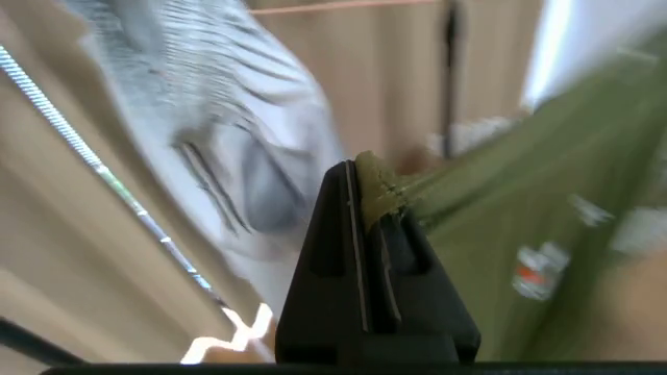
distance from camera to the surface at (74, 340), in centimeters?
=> about 66.9 centimeters
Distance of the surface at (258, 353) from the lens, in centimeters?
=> about 96.7 centimeters
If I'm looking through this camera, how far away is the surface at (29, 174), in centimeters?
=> about 49.6 centimeters
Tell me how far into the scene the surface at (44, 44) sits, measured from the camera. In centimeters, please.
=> about 43.1 centimeters
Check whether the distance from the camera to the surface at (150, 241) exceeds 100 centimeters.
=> no
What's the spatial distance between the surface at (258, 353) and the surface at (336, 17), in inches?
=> about 35.1 inches
